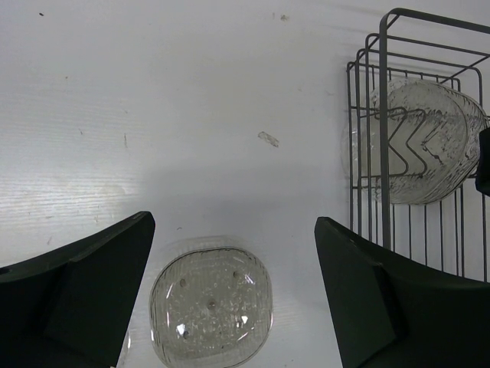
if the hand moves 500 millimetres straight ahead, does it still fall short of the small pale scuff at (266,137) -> No
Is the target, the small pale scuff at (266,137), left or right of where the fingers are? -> Right
